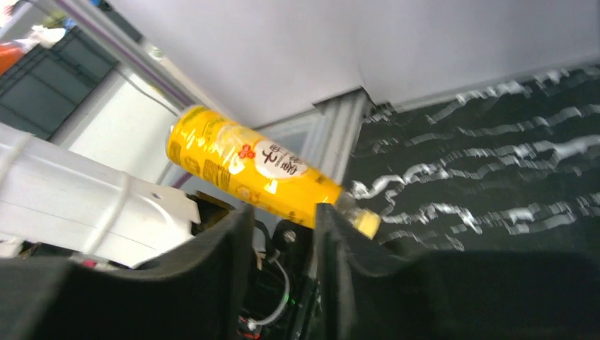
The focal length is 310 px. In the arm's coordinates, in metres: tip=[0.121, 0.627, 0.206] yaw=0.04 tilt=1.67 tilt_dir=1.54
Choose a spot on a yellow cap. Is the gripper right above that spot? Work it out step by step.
Yellow cap: pixel (369, 222)
Where the gripper would land: (412, 322)
Gap right in the picture ≈ -0.013 m
Gap up in the picture ≈ 0.101 m
Picture right, in the arm's axes = (cos(yaw), sin(yaw)) = (cos(0.04), sin(0.04)) = (0.999, 0.040)
Picture up, in the arm's axes = (-sin(yaw), cos(yaw)) = (-0.040, 0.999)
Move = gap right * picture right + gap up * picture up = -0.013 * (0.999, 0.040) + 0.101 * (-0.040, 0.999) = (-0.017, 0.100) m
New position = tip + move = (0.121, 0.627) + (-0.017, 0.100) = (0.104, 0.727) m
Distance to move = sqrt((-0.017)^2 + 0.100^2) = 0.101 m
Lined up (within 0.02 m)? 0.101 >= 0.02, so no
